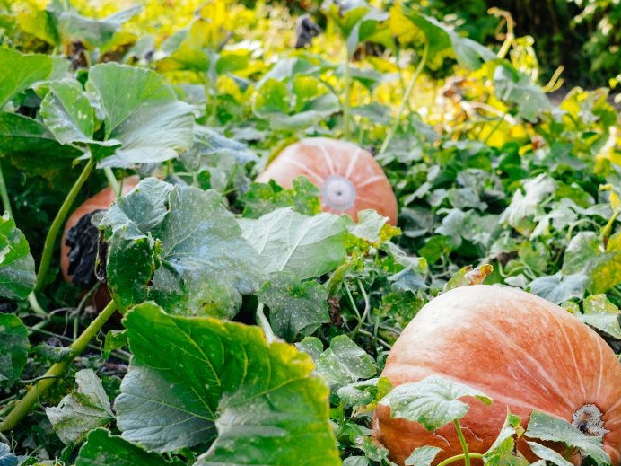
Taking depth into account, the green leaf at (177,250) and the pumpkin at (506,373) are 0.47 metres apart.
